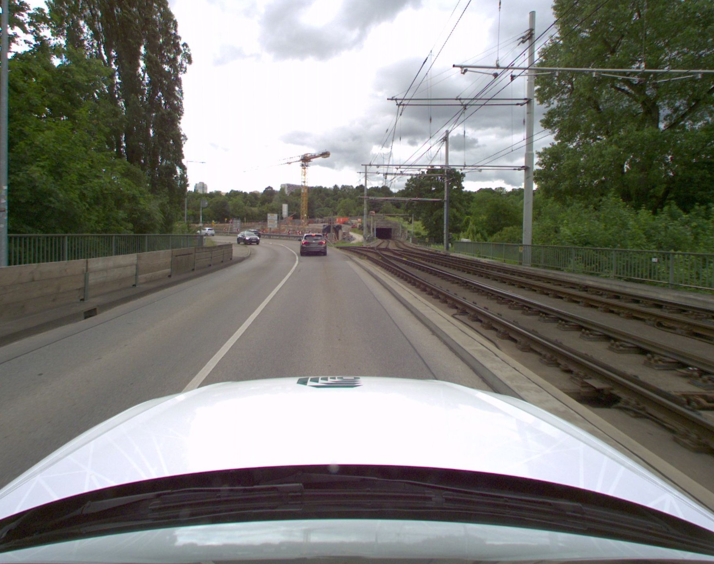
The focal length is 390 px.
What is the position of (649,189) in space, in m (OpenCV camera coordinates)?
(24.21, -7.77, 33.88)

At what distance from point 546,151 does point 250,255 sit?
92.7 ft

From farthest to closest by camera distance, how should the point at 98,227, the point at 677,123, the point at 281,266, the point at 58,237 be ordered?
the point at 677,123, the point at 281,266, the point at 98,227, the point at 58,237

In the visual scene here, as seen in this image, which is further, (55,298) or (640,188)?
(640,188)

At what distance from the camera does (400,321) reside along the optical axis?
22.3ft

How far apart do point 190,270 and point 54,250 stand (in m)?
4.17

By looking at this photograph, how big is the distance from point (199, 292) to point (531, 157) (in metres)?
17.5

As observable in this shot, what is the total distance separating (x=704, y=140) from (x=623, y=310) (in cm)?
3672

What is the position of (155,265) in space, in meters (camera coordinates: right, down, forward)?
(-5.62, -0.46, 10.30)

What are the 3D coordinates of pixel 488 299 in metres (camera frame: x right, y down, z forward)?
(3.12, 0.36, 9.84)

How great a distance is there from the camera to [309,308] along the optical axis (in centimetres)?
791

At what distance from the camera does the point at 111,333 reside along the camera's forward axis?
5779 mm

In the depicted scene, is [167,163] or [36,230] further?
[167,163]

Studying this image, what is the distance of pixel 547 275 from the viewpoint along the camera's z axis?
14066mm

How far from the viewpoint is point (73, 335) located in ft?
18.3

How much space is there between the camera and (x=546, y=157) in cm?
3567

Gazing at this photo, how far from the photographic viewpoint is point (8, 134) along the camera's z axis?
7874mm

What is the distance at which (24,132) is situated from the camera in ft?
28.3

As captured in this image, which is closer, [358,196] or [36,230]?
[36,230]

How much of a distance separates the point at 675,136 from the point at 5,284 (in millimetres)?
39174

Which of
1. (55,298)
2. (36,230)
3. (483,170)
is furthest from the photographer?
(483,170)

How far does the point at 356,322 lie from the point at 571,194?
35.0 m

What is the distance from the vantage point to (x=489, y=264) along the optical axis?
1963 cm
